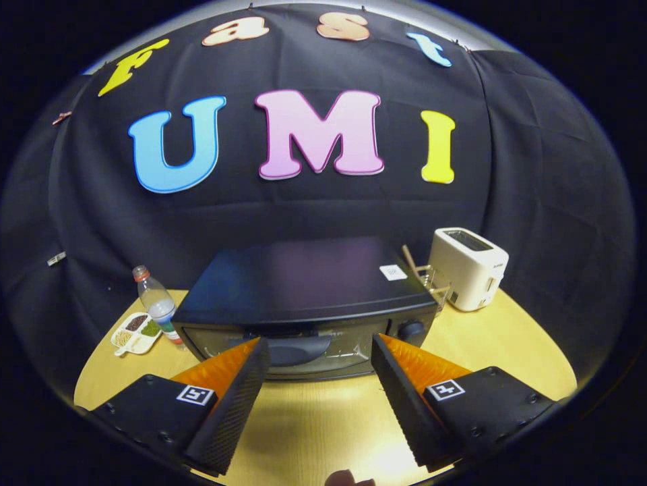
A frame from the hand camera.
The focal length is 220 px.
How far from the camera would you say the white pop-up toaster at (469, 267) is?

Around 434 mm.

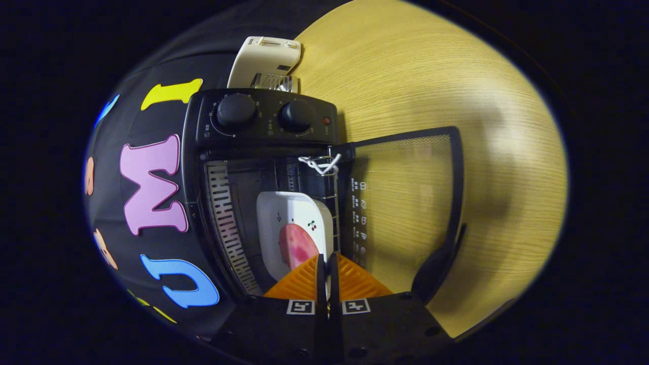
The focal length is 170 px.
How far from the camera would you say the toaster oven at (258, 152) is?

Around 140 mm.

